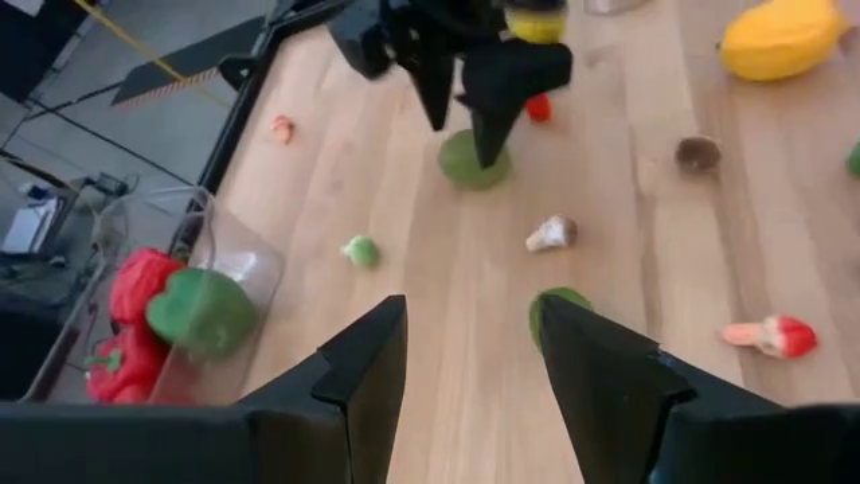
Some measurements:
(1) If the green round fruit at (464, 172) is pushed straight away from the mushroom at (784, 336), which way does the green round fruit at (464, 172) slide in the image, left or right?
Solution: Left
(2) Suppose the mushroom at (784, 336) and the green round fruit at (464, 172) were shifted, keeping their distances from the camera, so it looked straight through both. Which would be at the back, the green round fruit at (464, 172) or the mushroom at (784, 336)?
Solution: The green round fruit
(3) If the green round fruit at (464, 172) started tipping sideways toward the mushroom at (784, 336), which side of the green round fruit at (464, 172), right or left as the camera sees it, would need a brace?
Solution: Right
